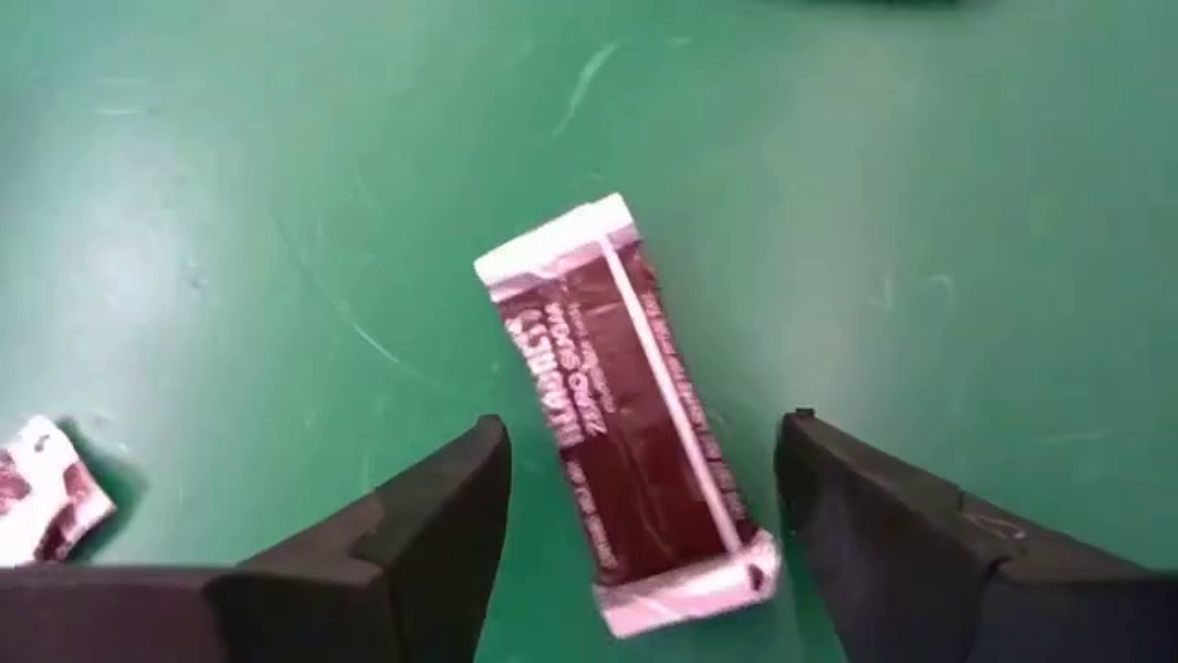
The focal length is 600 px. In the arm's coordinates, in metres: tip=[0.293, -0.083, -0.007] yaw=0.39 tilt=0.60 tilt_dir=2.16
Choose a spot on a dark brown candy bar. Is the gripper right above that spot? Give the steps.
Dark brown candy bar: at (626, 433)
Where the gripper would land: (649, 441)
Offset right in the picture ≈ -0.004 m
Offset up in the picture ≈ 0.001 m
Picture right, in the arm's axes = (cos(yaw), sin(yaw)) = (cos(0.39), sin(0.39)) = (0.925, 0.380)
Picture up, in the arm's axes = (-sin(yaw), cos(yaw)) = (-0.380, 0.925)
Move = offset right × picture right + offset up × picture up = -0.004 × (0.925, 0.380) + 0.001 × (-0.380, 0.925) = (-0.004, -0.001) m
Goal = tip + move = (0.293, -0.083) + (-0.004, -0.001) = (0.289, -0.084) m
Distance to move = √((-0.004)² + (-0.001)²) = 0.004 m
Lined up (within 0.02 m)? 0.004 < 0.02, so yes
